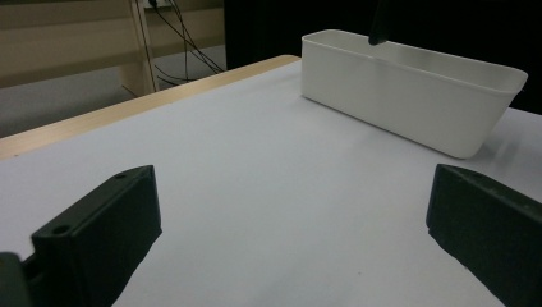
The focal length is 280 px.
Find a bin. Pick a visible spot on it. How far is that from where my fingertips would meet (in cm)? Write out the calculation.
Where the fingertips would meet: pixel (296, 169), depth: about 11.2 cm
Bin: pixel (409, 96), depth: about 33.8 cm
Forward = object depth - fingertip depth = 33.8 - 11.2 = 22.6 cm
Right of the fingertips: about 16.1 cm
Down from the fingertips: about -7.6 cm
Distance = sqrt(forward^2 + right^2 + down^2) = sqrt(22.6^2 + 16.1^2 + (-7.6)^2) = 28.8 cm
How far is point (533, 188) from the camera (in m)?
0.304
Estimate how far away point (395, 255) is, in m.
0.227
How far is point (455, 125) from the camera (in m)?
0.319
